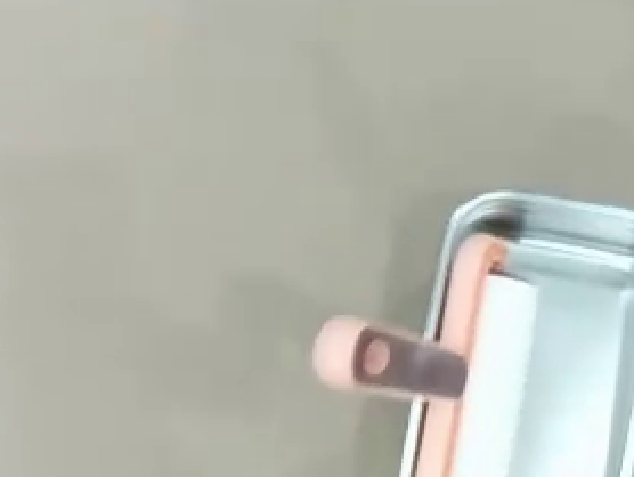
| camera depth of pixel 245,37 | 465 millimeters. |
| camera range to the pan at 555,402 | 407 millimeters. |
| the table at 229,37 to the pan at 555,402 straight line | 270 millimeters. |
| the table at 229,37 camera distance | 467 millimeters. |
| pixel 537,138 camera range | 434 millimeters. |
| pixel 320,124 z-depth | 450 millimeters. |
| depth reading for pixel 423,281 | 428 millimeters. |
